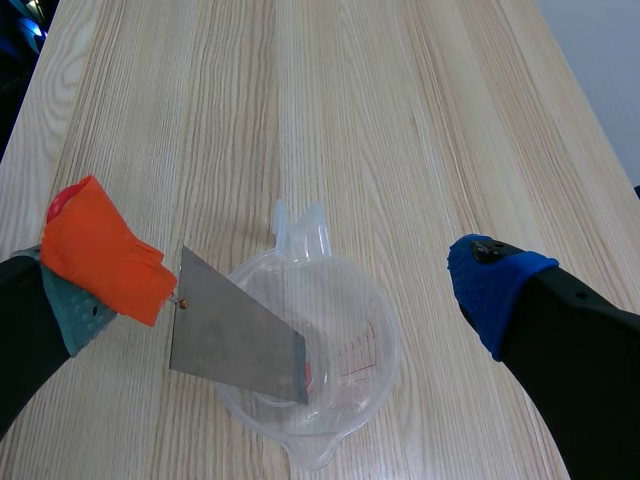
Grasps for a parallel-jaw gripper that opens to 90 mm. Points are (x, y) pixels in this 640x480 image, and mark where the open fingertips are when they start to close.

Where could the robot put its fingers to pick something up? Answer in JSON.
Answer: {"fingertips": [[113, 313], [285, 306]]}

